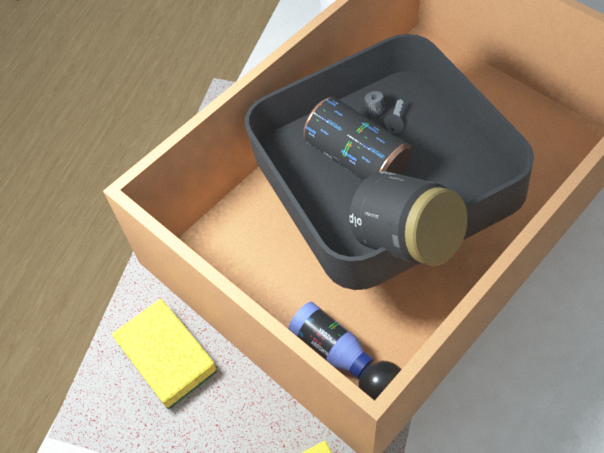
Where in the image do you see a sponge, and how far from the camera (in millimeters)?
(164, 353), 873 millimeters

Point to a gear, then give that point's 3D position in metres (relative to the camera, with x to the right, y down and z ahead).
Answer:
(374, 103), at (0.094, -0.158, 0.940)

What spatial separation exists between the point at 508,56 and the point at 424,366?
572 mm

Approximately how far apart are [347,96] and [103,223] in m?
1.335

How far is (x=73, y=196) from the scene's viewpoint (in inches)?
86.63

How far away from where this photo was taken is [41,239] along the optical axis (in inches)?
83.68

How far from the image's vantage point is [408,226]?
0.731m

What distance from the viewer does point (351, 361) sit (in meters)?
0.847

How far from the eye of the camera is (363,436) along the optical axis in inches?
29.62

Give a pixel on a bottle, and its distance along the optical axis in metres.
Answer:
(329, 339), 0.853 metres

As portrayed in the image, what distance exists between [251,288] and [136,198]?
0.191m

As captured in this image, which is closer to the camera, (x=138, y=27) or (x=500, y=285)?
(x=500, y=285)

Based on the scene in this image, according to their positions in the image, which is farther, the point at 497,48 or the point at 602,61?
the point at 497,48

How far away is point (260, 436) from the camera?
84.5 cm

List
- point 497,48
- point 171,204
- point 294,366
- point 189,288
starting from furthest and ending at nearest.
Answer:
1. point 497,48
2. point 171,204
3. point 189,288
4. point 294,366

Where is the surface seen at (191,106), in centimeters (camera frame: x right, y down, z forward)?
(-35.8, -38.7, 236.4)

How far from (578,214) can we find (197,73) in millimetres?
1716

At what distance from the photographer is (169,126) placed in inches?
91.54

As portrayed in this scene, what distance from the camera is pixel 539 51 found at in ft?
3.401

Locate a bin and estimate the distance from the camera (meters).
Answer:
[434, 130], 0.932 meters

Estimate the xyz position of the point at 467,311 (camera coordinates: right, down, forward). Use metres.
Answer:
(0.166, 0.085, 0.730)
